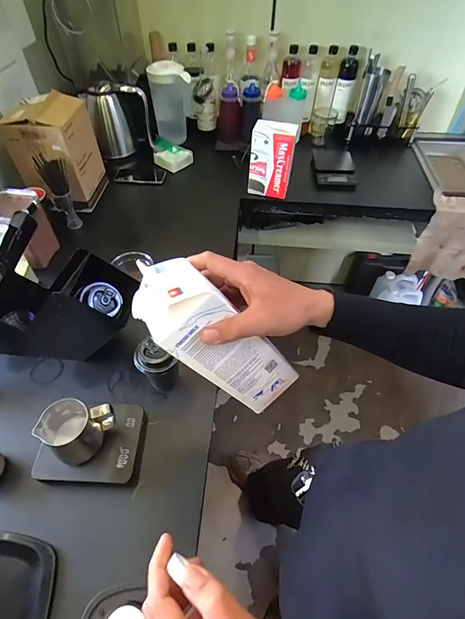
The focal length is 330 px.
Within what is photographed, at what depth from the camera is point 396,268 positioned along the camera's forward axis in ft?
6.112

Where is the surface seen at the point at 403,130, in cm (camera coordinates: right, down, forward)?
(64.4, -67.7, 128.8)

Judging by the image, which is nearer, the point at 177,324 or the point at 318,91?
the point at 177,324

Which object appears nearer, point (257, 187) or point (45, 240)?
point (45, 240)

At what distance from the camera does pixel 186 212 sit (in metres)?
1.160

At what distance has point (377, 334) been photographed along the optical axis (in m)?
0.391

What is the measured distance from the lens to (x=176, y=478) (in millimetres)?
549

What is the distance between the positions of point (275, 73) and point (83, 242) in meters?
0.863

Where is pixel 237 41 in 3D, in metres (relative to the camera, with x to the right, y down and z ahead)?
(0.013, -0.838, 1.042)

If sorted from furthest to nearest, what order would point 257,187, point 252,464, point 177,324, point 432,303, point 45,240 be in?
point 432,303 > point 252,464 > point 257,187 > point 45,240 > point 177,324

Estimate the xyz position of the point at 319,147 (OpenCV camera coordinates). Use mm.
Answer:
(319, -598, 1246)

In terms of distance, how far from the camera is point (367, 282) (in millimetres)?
2039

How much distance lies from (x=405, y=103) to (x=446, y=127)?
0.224 m

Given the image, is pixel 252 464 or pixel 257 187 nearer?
pixel 257 187

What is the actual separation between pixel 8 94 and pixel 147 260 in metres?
0.683

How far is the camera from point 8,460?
568 millimetres

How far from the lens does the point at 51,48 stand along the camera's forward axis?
0.986m

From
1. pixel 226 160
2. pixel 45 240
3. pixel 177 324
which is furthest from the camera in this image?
pixel 226 160

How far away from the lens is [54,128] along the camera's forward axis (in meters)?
0.778

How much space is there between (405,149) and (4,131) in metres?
1.326

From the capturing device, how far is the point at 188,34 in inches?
41.88

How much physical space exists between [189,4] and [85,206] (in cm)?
68.5

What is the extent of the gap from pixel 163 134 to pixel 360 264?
126.3 centimetres
